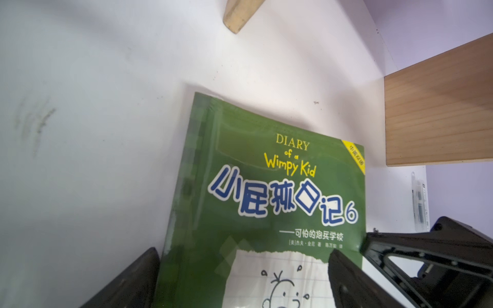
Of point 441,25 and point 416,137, point 441,25 is higher.
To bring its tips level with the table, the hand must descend three centimetres.
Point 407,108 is four centimetres above the table.
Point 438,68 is eight centimetres above the table.
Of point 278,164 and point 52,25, point 278,164 is higher.
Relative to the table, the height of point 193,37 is zero centimetres.
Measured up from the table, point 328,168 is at four centimetres.
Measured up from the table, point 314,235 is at four centimetres.
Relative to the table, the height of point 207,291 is two centimetres.
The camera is eleven centimetres above the table.
